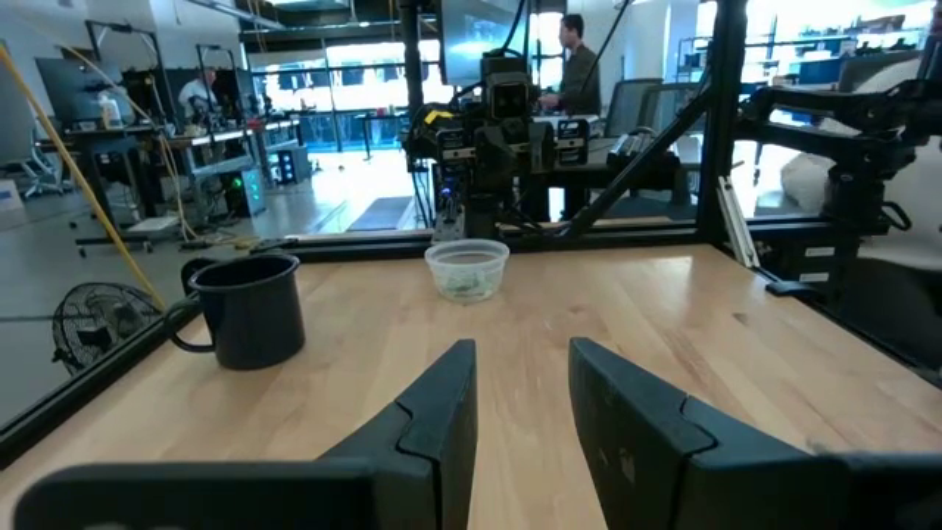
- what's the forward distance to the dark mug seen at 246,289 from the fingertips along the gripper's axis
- 0.306 m
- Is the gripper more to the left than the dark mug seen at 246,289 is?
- no
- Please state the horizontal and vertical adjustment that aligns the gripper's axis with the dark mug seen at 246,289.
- 0.221 m left; 0.110 m down
